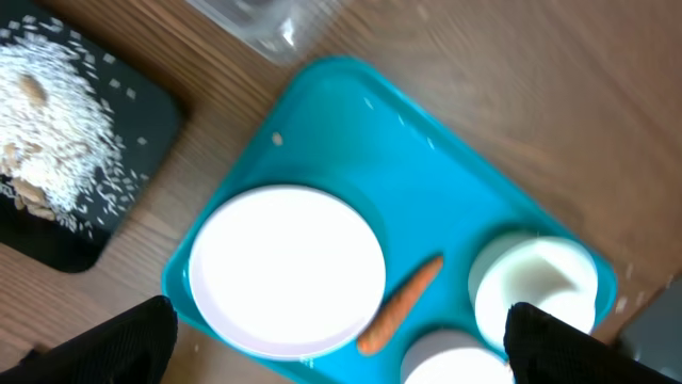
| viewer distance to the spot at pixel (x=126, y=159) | 307 mm |
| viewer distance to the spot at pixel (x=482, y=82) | 315 mm |
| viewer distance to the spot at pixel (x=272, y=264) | 347 mm |
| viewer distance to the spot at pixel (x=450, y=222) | 349 mm |
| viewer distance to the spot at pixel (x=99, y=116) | 294 mm |
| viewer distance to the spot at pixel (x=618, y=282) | 388 mm |
